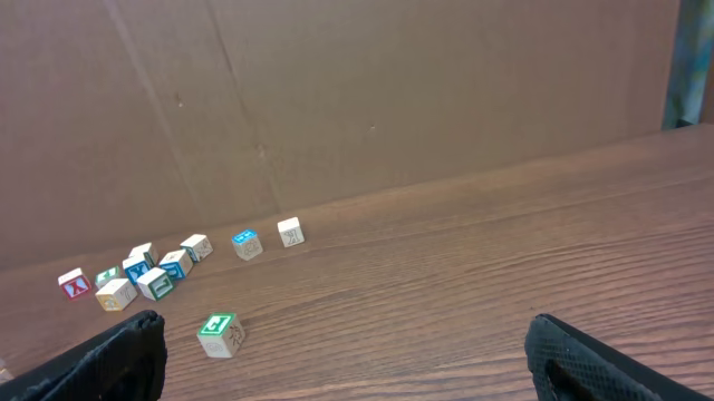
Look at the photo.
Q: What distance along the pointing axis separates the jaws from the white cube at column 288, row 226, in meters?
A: ~0.383 m.
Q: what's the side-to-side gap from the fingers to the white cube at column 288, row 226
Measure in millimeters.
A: Left by 96 mm.
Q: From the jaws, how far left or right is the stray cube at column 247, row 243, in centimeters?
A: Left by 15.3 cm.
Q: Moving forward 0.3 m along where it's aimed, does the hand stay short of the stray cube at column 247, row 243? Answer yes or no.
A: Yes.
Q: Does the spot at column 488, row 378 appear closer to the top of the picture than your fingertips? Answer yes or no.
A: No.
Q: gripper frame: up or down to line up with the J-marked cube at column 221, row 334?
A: Down.
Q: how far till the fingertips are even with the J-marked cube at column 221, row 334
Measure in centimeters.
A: ~18.7 cm.
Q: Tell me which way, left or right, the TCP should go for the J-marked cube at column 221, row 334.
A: Left.
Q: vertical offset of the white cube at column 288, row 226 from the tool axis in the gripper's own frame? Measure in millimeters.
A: Down by 180 mm.
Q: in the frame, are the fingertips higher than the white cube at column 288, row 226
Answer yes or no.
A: No.
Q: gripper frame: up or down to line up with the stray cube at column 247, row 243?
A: Down.
